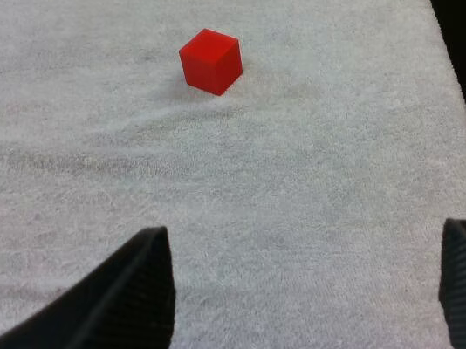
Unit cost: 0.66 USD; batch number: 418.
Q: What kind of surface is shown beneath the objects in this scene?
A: The surface is covered with a light grey, textured fabric.
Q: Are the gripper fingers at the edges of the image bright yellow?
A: No, the gripper fingers are black rather than bright yellow.
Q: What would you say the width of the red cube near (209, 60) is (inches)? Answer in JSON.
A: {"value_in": 2.4}
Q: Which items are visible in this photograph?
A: The photograph shows a red cube, a light grey cloth, and black gripper fingers at the lower edges.
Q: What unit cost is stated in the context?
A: The stated unit cost is 0.66 USD.
